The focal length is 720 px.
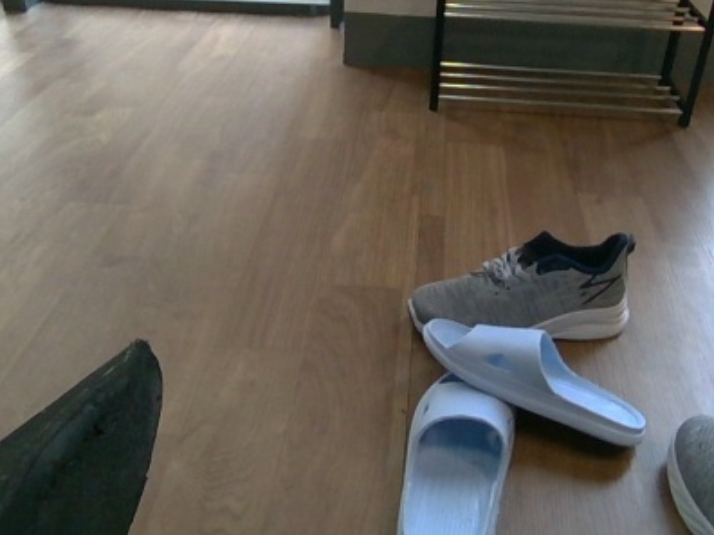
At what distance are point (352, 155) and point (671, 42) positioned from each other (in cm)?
73.3

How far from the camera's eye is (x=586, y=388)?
2.331ft

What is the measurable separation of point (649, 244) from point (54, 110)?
1.086 m

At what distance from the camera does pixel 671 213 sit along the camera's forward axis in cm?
105.6

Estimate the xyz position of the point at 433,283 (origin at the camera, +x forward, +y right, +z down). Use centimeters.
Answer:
(83.3, 8.9, 1.8)

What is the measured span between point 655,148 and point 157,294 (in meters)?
0.878

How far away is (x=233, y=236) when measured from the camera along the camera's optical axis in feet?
3.303

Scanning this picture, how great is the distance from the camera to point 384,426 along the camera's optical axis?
2.435ft

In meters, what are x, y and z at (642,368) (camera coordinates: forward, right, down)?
(0.802, 0.320, 0.113)

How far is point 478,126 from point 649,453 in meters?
0.742

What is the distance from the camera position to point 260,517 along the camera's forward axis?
0.658 metres

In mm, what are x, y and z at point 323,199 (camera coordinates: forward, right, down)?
(1092, -50, -105)

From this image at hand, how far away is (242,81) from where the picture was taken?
1.486 m

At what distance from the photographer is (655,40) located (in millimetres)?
1432

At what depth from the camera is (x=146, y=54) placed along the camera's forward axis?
5.310 feet

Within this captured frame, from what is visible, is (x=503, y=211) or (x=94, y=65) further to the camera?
(x=94, y=65)

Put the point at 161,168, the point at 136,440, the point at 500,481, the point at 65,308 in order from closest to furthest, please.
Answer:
the point at 136,440 < the point at 500,481 < the point at 65,308 < the point at 161,168

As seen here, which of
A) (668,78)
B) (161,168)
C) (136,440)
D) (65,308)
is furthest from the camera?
(668,78)

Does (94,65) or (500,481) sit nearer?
(500,481)

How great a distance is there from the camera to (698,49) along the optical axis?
1416 millimetres

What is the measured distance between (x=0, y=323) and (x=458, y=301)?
53.3 cm

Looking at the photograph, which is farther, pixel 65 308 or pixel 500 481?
pixel 65 308

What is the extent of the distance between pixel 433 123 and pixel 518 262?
578 mm
